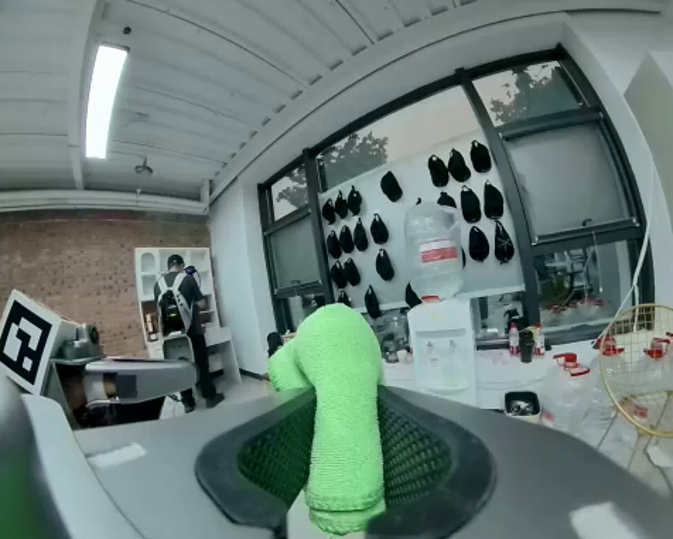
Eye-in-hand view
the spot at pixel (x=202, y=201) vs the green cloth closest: The green cloth.
